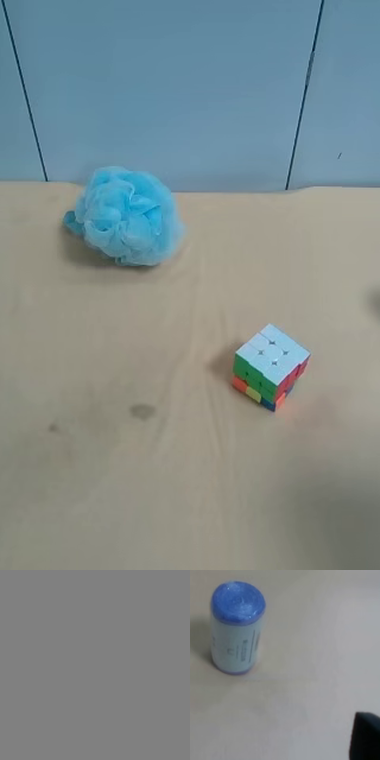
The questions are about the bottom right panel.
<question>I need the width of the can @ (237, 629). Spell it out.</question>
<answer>fifty-eight millimetres</answer>
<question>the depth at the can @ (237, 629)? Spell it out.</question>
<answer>three hundred fifty-one millimetres</answer>
